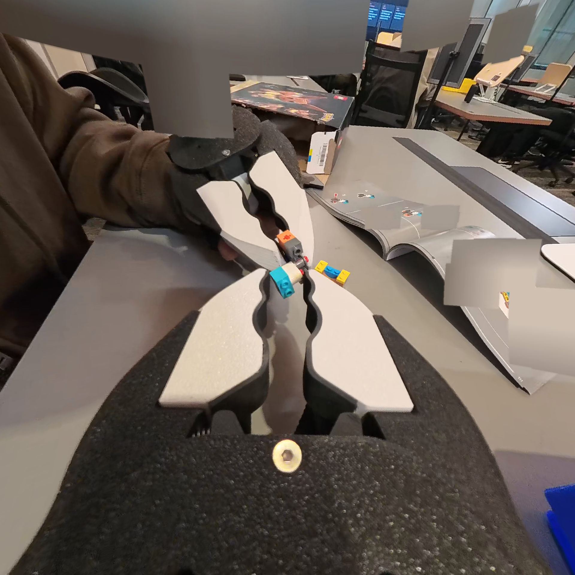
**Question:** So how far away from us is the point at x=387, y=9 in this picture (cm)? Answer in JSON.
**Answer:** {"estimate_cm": 431.5}

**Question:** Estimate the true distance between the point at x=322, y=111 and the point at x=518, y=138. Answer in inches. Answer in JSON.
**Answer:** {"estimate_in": 153.1}

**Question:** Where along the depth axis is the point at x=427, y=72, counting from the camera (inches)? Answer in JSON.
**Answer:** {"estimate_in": 66.8}

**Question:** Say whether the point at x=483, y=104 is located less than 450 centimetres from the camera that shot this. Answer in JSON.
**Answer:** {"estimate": true}

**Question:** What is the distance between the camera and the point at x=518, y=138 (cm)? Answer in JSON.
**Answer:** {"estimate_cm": 286.8}

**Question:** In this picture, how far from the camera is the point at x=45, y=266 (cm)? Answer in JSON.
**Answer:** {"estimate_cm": 21.0}

